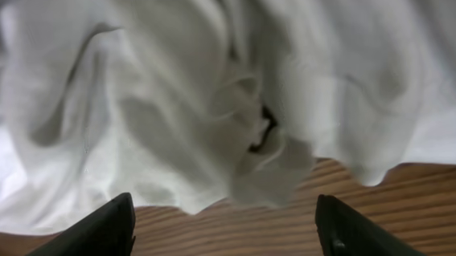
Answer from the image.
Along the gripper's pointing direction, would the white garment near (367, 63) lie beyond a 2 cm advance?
No.
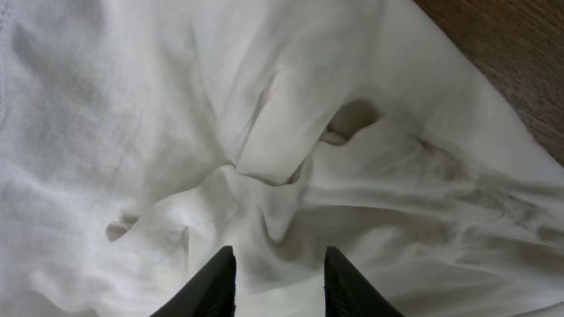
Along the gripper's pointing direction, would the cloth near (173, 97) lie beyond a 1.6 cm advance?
Yes.
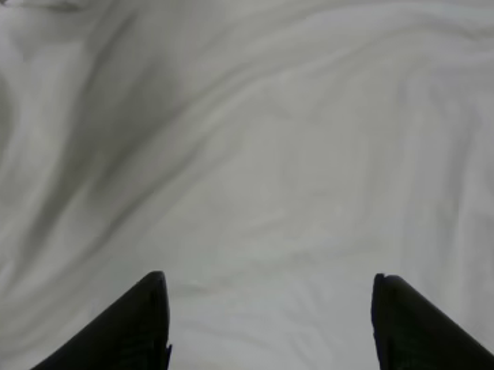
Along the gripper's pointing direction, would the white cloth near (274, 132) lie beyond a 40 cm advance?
No.
